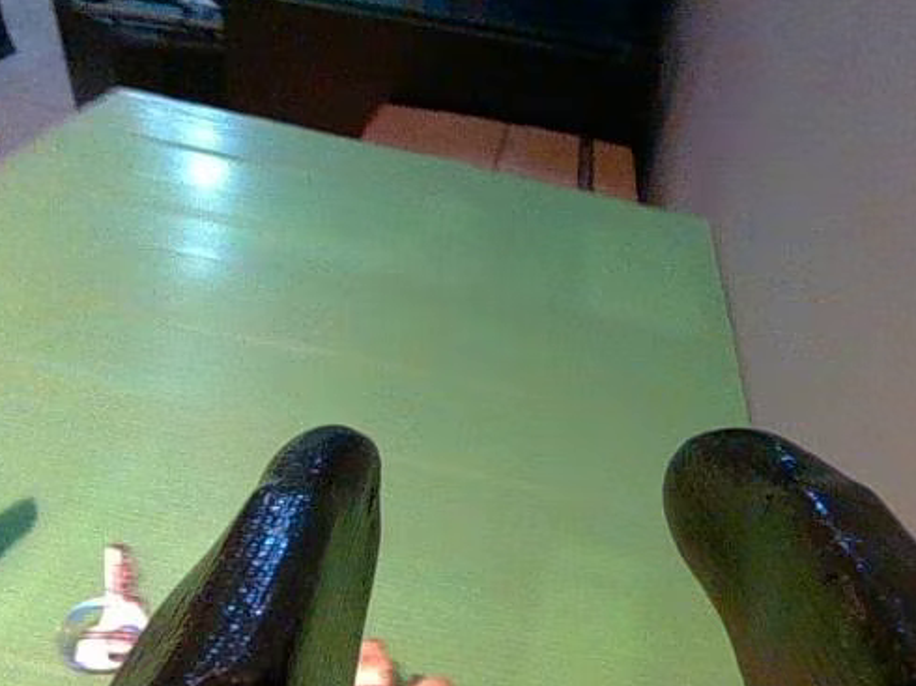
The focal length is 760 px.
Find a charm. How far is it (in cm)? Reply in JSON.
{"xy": [101, 628], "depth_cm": 25.1}
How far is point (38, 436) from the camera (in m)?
0.31
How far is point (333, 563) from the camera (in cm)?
7.4
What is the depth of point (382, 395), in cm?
35.7
